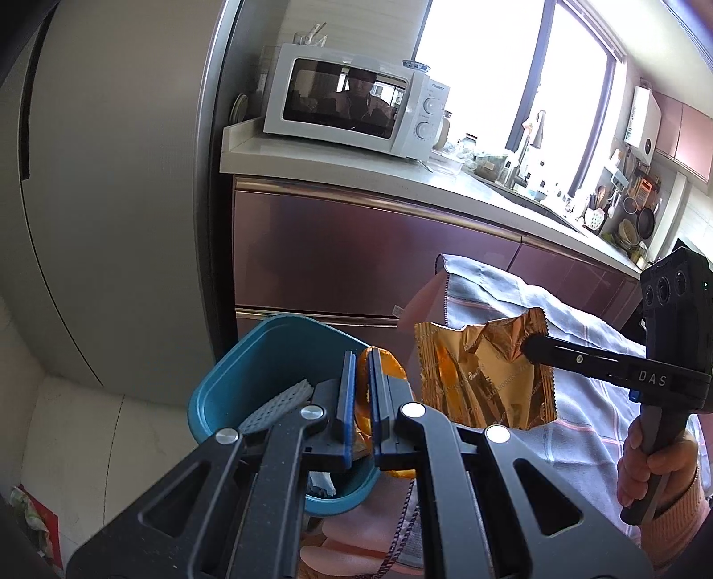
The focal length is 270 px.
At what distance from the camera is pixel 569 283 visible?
81.8 cm

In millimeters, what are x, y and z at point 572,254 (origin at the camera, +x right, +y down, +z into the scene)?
(736, -113, 729)

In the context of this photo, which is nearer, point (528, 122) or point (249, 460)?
point (249, 460)

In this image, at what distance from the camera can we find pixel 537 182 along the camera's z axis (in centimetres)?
110.3

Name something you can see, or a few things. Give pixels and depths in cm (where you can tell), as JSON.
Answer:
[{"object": "cloth-covered bench", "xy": [592, 428]}, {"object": "teal bin", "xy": [232, 378], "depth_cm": 26.6}]

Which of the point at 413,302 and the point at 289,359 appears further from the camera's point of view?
the point at 413,302

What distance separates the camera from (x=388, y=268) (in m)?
0.627

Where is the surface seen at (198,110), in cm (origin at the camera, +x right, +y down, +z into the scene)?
(-22.8, -25.2, 28.0)

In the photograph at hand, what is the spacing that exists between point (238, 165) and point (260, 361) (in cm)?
34.0

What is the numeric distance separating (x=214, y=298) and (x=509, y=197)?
3.890 feet

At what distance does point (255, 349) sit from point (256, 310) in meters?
0.366

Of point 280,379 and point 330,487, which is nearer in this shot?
point 330,487

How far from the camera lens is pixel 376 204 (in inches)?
20.62

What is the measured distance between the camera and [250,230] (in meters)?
0.512

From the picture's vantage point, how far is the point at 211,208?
1.502ft

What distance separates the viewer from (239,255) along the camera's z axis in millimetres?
541

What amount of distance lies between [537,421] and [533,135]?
1.079m

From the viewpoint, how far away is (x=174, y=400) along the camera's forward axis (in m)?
0.675
